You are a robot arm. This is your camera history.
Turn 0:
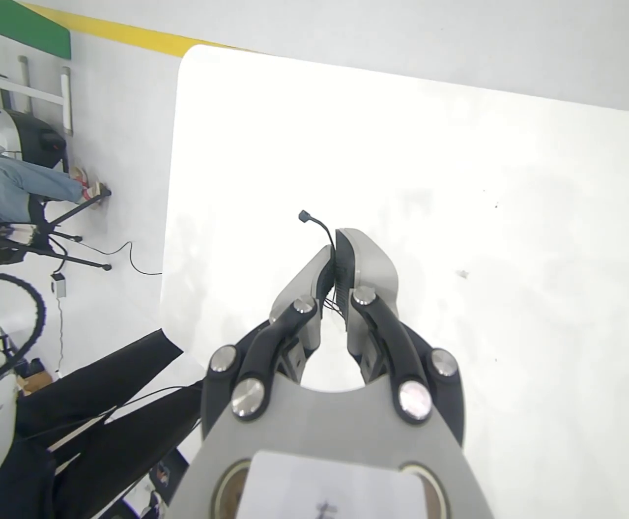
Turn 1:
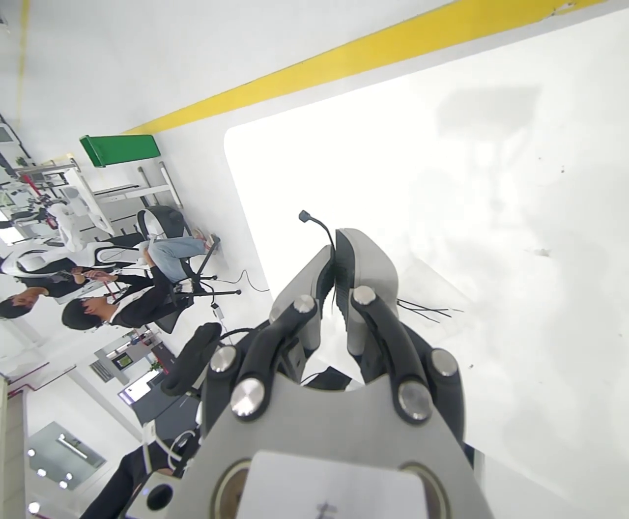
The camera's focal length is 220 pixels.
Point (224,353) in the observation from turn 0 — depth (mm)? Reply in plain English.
That's 73 mm.

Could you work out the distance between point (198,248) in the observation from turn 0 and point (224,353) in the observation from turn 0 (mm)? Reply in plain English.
Around 414 mm.

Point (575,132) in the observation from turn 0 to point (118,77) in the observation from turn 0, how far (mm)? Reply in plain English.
It comes to 2282 mm.

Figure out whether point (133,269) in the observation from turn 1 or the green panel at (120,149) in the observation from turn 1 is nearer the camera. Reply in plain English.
The green panel at (120,149) in the observation from turn 1 is in front.

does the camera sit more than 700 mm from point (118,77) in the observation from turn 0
yes

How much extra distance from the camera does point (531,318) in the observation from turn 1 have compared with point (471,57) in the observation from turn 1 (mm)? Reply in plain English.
Around 61 mm deeper.

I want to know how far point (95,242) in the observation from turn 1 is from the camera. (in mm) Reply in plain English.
Around 2151 mm.

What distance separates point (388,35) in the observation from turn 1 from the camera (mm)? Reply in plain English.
Its depth is about 762 mm.

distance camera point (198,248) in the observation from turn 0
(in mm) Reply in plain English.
The depth is 421 mm.

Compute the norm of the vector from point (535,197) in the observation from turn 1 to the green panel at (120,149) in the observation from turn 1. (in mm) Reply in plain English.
I get 2766 mm.

